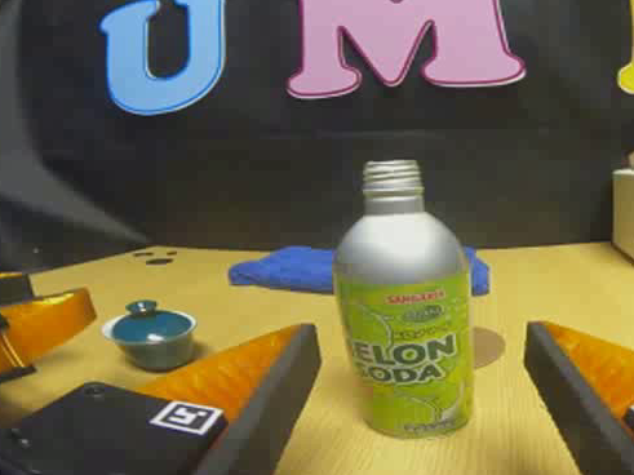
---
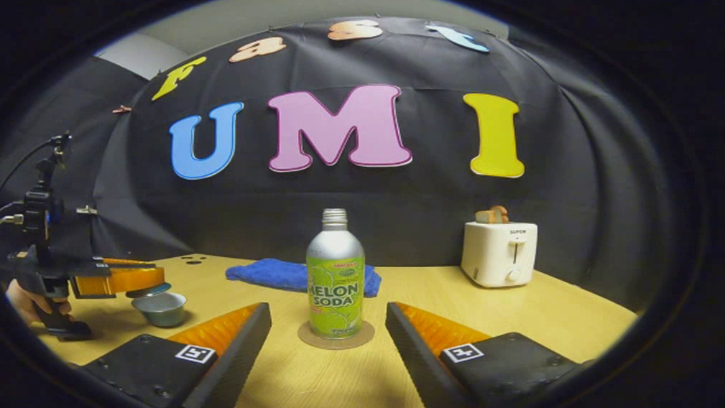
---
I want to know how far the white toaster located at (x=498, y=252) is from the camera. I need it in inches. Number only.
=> 17.0
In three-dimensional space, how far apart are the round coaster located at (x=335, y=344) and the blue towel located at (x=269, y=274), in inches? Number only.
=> 11.7
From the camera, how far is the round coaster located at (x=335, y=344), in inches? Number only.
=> 9.3
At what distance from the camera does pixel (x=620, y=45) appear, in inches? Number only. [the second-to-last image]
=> 18.1
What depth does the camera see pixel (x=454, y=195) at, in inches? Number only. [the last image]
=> 23.5
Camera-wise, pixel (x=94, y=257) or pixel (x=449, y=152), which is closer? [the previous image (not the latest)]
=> pixel (x=449, y=152)
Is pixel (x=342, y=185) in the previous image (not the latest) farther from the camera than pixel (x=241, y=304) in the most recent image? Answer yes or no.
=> Yes
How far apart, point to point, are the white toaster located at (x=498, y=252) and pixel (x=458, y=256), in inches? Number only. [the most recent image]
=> 8.3
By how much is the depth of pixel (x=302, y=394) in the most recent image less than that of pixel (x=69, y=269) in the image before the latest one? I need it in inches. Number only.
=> 22.3
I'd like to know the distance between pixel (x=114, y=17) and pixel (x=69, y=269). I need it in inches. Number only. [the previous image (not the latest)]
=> 21.5
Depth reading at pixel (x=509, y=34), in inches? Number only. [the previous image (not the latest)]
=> 20.2
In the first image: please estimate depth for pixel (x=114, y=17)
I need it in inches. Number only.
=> 24.9
